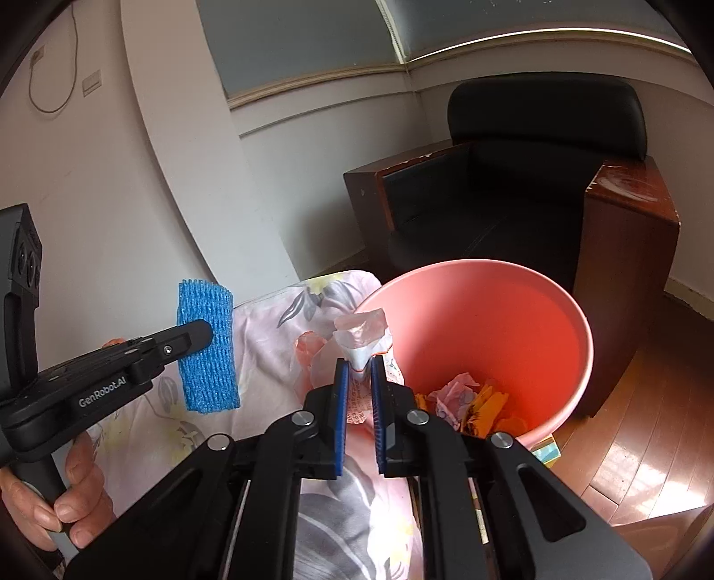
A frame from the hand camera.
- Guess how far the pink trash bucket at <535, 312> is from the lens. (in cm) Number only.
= 24.3
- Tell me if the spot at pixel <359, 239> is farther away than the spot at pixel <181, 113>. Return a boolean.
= True
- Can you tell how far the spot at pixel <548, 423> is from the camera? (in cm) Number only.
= 12.2
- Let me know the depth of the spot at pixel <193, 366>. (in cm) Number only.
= 14.6
